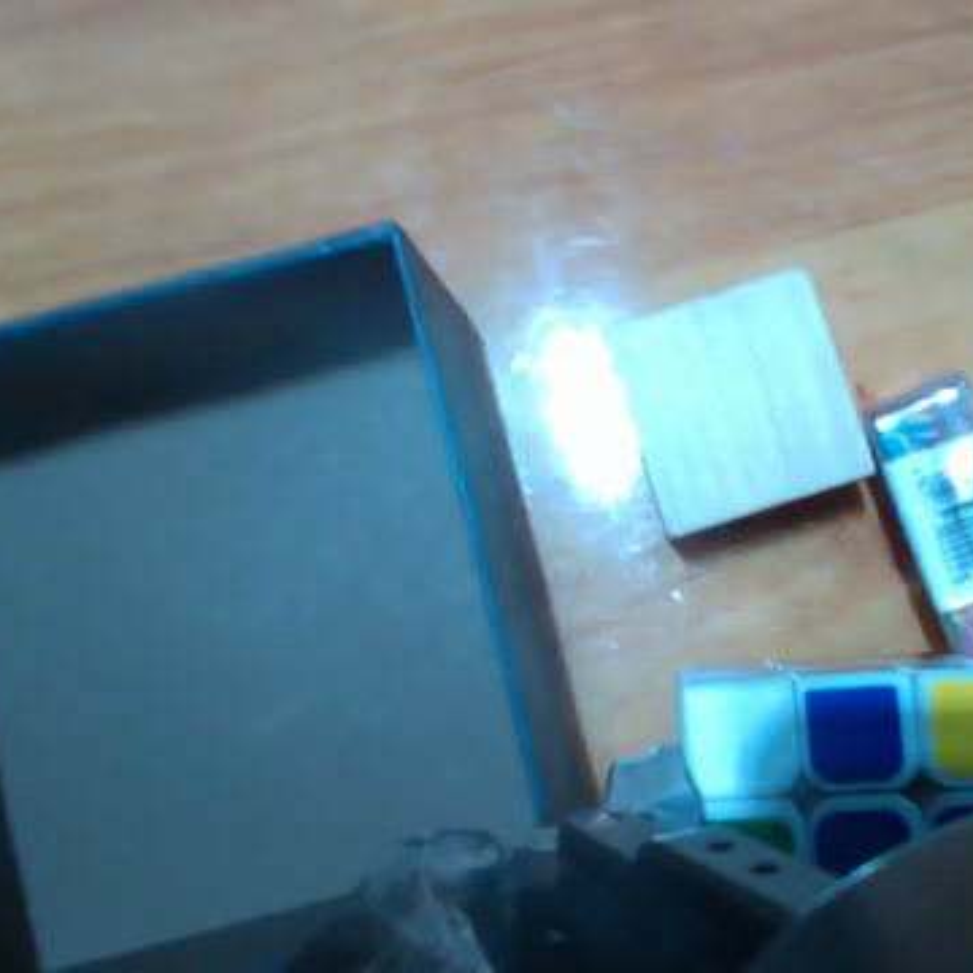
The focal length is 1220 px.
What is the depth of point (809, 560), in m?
0.317
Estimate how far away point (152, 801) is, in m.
0.314
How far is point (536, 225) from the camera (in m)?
0.325
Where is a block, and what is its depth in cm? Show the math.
Location: (731, 366)
Endpoints: (704, 297), (774, 507)
Size in the image = √((774 - 704)² + (507 - 297)²) = 221 px
True size ≈ 4.9 cm
Distance from the camera = focal length · true size / size in the image = 1220 · 4.9 / 221 = 27.0 cm
